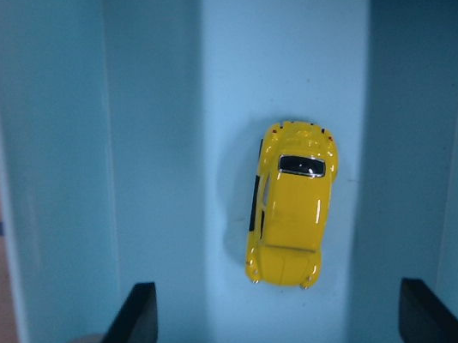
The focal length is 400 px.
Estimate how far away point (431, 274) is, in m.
0.272
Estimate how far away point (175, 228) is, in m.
0.259
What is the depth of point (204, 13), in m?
0.234
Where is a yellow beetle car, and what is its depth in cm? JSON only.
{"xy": [298, 152], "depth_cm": 22.1}
